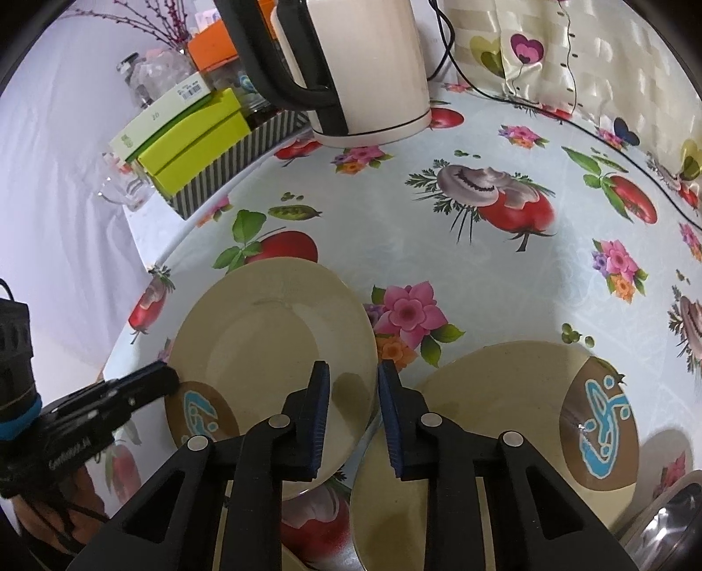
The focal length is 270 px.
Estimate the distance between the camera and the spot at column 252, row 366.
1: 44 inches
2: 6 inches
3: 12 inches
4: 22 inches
2: 6 inches
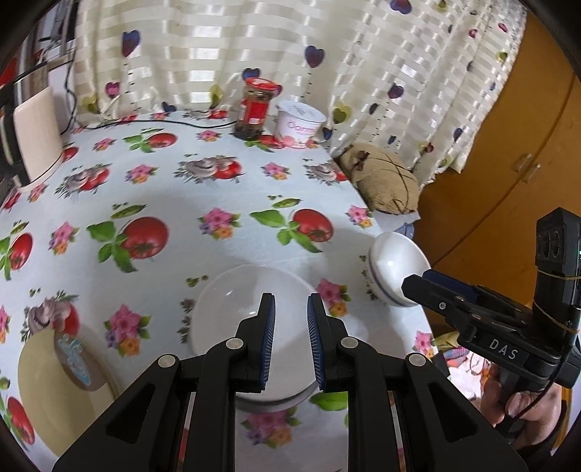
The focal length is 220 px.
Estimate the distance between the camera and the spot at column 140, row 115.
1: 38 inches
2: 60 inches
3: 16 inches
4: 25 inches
3: 16 inches
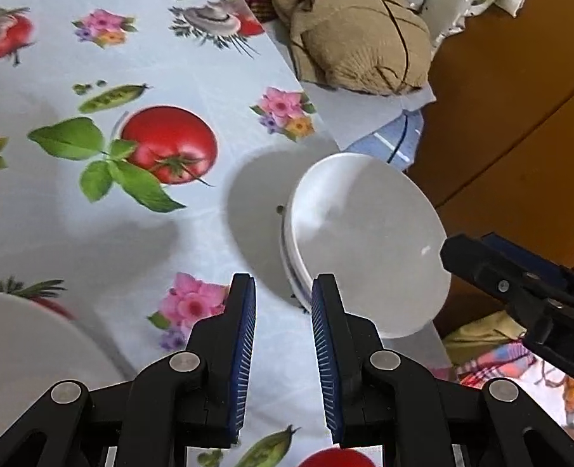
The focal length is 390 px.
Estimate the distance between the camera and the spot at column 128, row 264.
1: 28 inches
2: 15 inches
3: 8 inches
3: 8 inches
